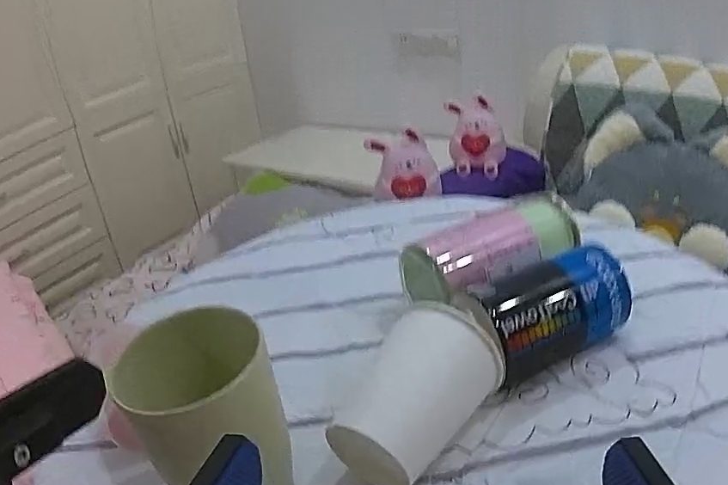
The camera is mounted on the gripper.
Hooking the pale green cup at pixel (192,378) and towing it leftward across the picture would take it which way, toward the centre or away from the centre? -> away from the centre
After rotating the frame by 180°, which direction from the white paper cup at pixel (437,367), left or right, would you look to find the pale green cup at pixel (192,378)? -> right
